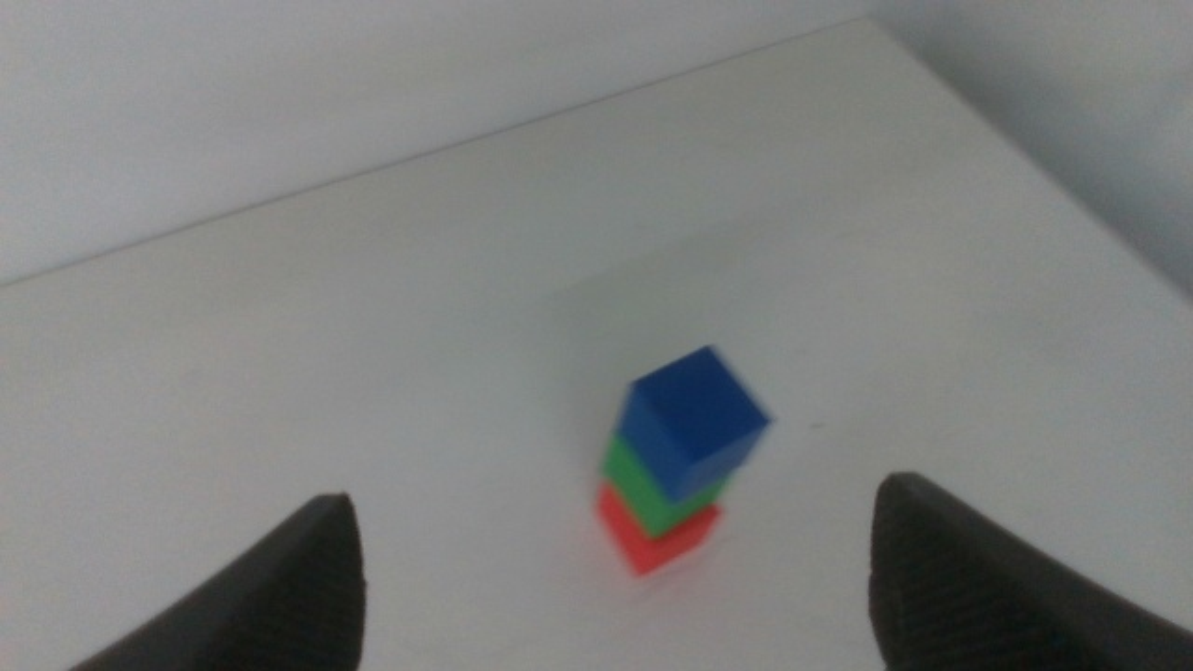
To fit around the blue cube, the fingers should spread 6.3 cm.
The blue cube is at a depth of 40.0 cm.
